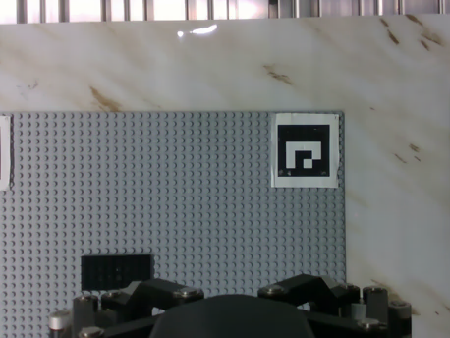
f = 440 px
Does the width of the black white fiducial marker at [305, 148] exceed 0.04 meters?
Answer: yes
